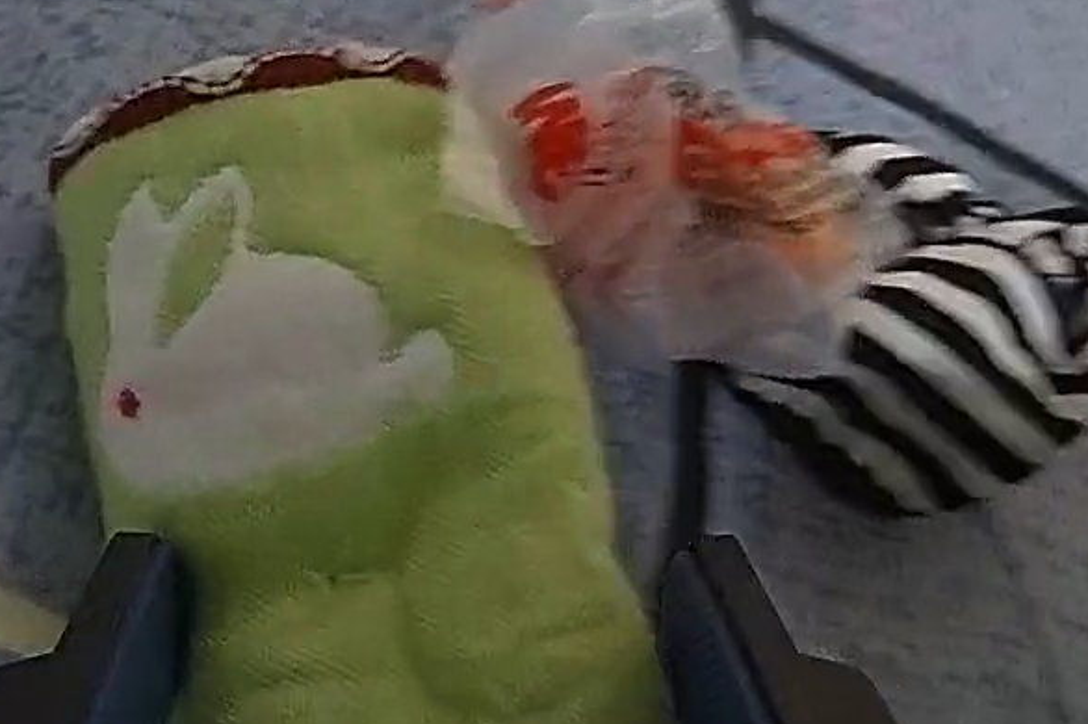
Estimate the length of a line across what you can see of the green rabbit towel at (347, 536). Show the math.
Real span ~ 4.4 cm
Endpoints: (194, 576), (604, 471)
Apparent span = sqrt((604 - 194)**2 + (576 - 471)**2) = 423 px
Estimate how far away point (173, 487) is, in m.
0.12
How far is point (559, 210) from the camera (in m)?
0.14
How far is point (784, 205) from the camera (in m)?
0.14
